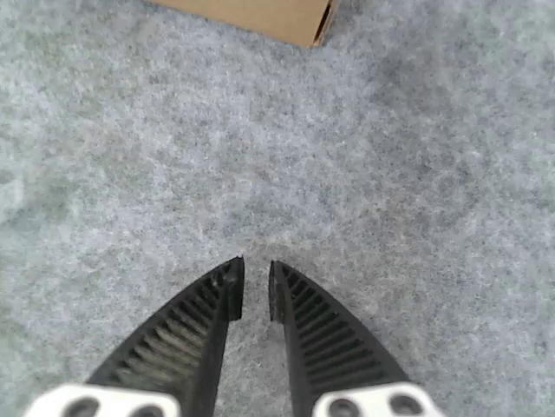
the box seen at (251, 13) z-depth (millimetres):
134
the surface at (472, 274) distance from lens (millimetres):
146
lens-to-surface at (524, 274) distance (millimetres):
148
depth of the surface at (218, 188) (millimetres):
139
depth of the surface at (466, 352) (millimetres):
143
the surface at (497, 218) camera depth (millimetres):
148
